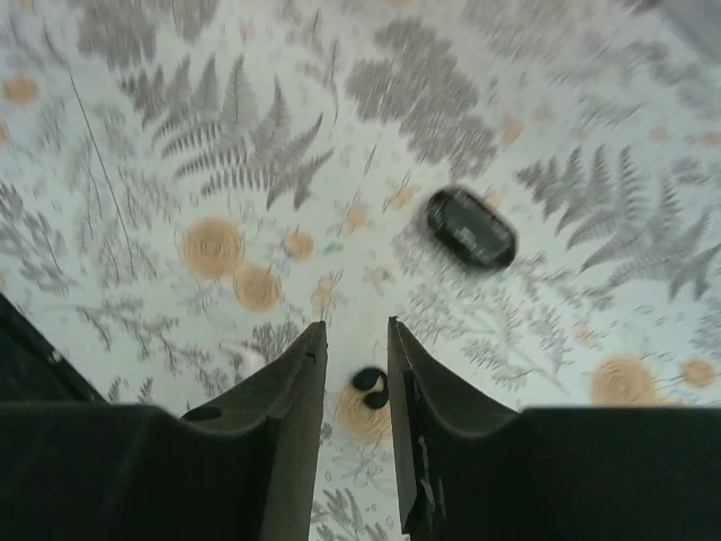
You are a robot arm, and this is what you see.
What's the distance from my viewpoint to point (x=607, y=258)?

308 mm

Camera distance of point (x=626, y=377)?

296 mm

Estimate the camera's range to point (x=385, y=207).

304 mm

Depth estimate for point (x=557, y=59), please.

329 mm

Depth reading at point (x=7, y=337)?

280 mm

